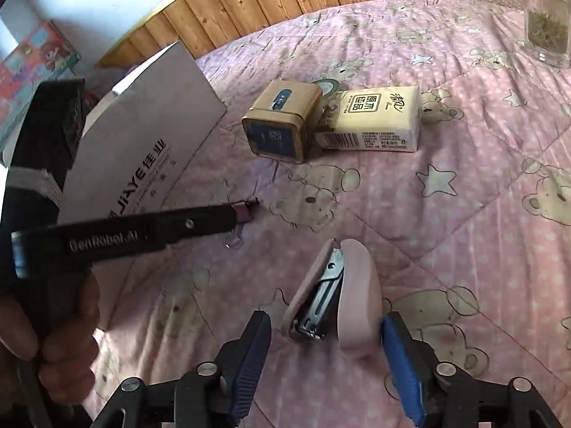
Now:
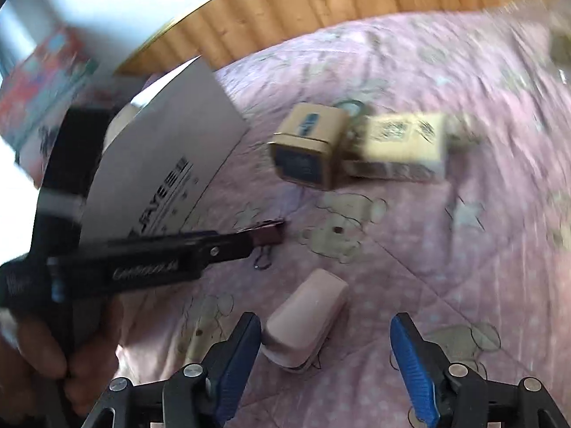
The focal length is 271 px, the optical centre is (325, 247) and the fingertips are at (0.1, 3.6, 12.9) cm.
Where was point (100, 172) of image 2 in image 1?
[79, 155]
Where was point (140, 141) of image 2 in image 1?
[119, 124]
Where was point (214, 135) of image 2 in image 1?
[192, 117]
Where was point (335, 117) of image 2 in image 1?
[307, 91]
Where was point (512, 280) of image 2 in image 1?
[488, 243]
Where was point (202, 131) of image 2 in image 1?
[180, 114]
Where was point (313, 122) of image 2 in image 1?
[286, 97]
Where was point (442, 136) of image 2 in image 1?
[414, 107]
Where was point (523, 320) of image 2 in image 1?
[501, 283]
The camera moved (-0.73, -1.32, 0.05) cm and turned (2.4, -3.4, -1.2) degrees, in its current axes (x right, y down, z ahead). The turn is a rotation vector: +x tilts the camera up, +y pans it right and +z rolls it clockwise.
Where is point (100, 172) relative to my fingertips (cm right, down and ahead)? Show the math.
In image 1: (79, 155)
Lens distortion: too large to triangulate
Estimated depth ~ 16.3 cm
Right of the camera ~ -19.1 cm
Down from the camera ~ -6.4 cm
Offset = (right, down, depth) - fingertips = (-19.1, -6.4, 16.3) - (0.1, 3.6, 12.9) = (-19.2, -10.0, 3.4) cm
Would the fingertips close on that exact spot? no
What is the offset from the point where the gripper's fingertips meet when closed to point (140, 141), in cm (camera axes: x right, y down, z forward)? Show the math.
In image 1: (119, 124)
Lens distortion: too large to triangulate
Estimated depth ~ 19.3 cm
Right of the camera ~ -17.1 cm
Down from the camera ~ -9.8 cm
Offset = (right, down, depth) - fingertips = (-17.1, -9.8, 19.3) - (0.1, 3.6, 12.9) = (-17.2, -13.4, 6.4) cm
Would the fingertips close on that exact spot? no
